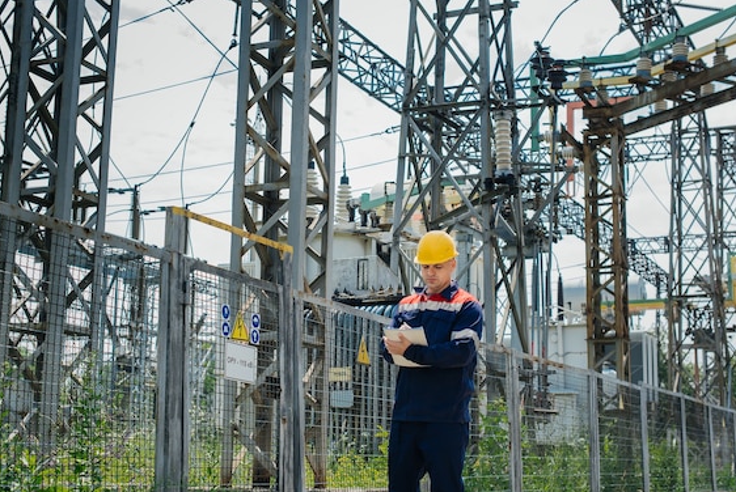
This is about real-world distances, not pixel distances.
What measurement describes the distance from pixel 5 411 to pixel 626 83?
19.5 m

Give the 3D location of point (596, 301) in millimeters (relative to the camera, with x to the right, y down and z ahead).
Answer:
(4503, 1097, 21197)

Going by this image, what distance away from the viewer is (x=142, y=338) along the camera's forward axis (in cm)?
553

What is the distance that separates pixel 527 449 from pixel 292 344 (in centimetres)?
454

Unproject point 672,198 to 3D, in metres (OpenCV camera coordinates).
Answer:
(9.70, -1.52, 34.28)

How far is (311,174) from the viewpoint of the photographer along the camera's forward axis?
25968 mm

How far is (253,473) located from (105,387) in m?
1.61

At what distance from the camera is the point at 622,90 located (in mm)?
37435

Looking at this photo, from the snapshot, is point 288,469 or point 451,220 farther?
point 451,220

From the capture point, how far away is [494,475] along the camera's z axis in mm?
9805

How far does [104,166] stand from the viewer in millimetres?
13618

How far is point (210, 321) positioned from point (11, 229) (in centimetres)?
146

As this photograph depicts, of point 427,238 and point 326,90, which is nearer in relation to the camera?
point 427,238

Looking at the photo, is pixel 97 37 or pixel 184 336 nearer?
pixel 184 336

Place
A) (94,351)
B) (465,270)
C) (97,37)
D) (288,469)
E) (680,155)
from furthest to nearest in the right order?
1. (680,155)
2. (465,270)
3. (97,37)
4. (288,469)
5. (94,351)

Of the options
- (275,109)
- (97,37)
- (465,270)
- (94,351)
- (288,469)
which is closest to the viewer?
(94,351)

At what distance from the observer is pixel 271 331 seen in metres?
6.74

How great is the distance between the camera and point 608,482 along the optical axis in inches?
503

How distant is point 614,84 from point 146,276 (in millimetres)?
20010

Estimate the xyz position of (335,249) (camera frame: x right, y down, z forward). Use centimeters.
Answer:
(-108, 11, 3631)

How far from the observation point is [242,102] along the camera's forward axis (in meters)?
11.3

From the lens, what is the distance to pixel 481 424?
985 centimetres

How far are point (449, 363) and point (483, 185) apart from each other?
11.2 m
